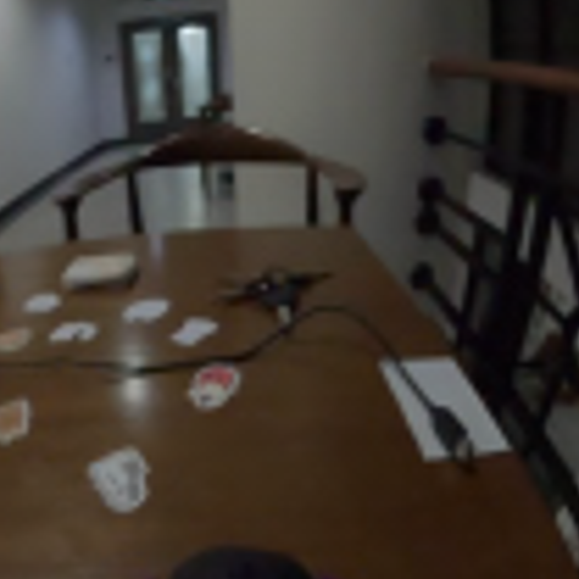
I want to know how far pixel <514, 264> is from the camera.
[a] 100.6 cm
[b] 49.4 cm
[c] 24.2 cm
[a] 100.6 cm

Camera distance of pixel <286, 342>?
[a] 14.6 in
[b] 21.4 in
[a] 14.6 in

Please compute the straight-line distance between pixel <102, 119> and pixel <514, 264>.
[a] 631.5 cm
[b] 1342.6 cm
[a] 631.5 cm

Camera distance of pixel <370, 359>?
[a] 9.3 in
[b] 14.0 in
[b] 14.0 in

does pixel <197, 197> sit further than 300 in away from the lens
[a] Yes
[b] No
[b] No

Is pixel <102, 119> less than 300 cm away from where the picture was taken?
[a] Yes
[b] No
[b] No

